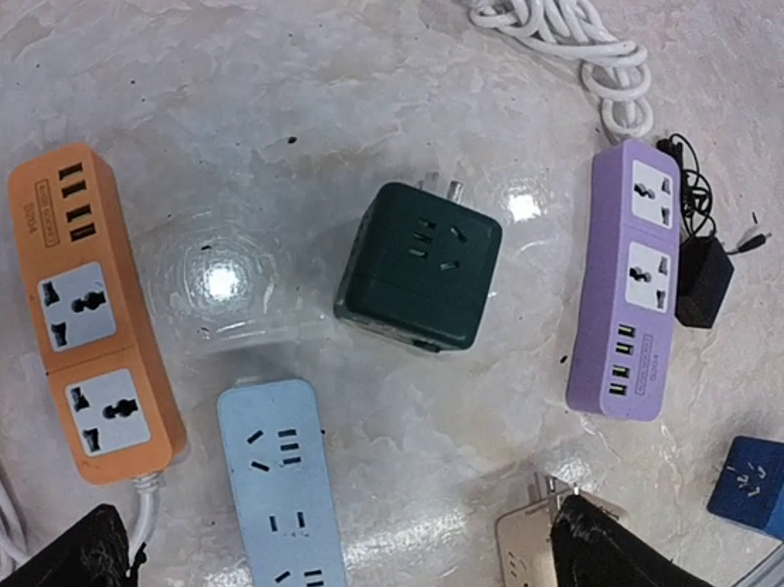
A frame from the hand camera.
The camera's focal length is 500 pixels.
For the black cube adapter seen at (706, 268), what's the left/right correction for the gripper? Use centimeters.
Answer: right: 22.8
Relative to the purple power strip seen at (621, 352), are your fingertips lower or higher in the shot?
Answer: lower
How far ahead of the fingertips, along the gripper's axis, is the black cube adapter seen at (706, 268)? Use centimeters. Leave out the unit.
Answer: 16.3
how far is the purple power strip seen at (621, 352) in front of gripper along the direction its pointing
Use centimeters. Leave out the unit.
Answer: 13.0
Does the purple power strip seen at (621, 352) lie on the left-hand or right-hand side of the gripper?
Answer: right
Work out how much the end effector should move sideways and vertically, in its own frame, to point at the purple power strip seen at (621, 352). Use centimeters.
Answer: right: 15.2; down: 4.6
